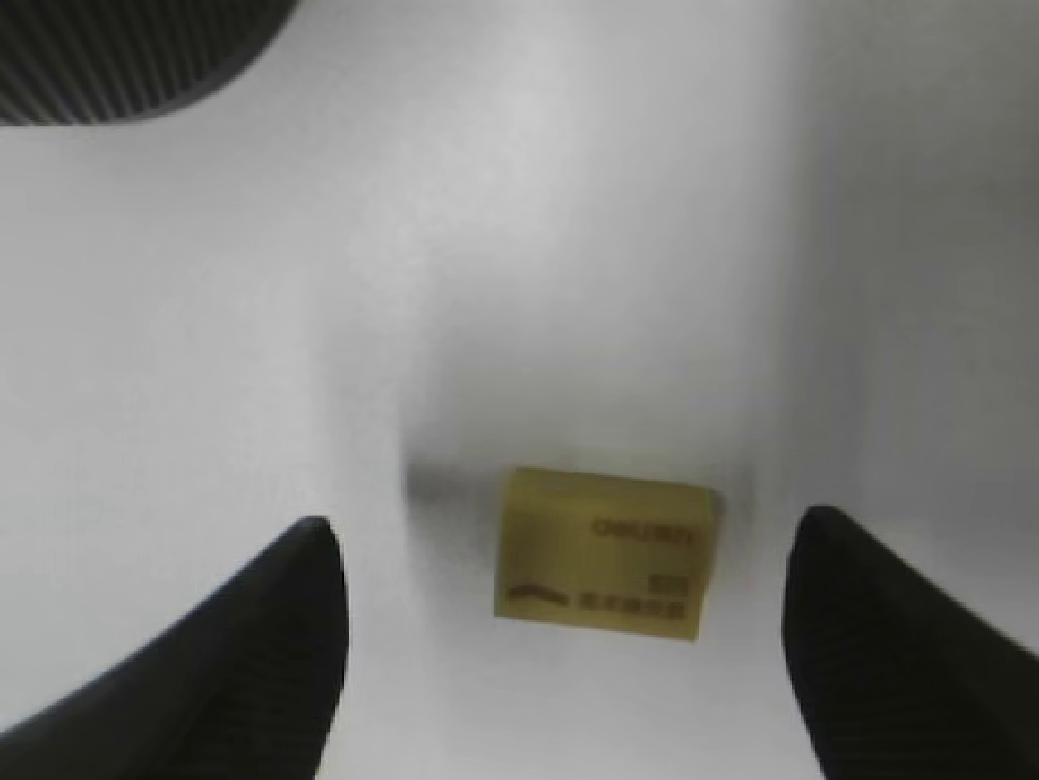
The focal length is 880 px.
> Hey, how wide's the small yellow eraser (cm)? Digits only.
3.1
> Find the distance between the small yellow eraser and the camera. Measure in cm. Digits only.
12.9
